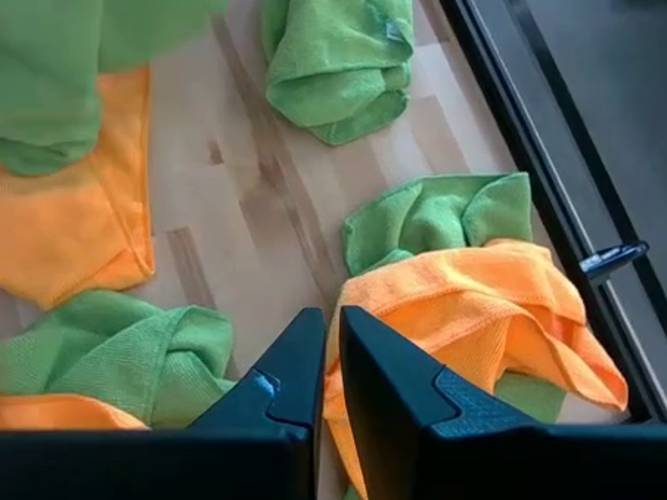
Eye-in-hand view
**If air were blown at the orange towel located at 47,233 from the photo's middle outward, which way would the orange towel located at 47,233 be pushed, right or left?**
Left

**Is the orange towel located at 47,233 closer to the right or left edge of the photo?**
Left

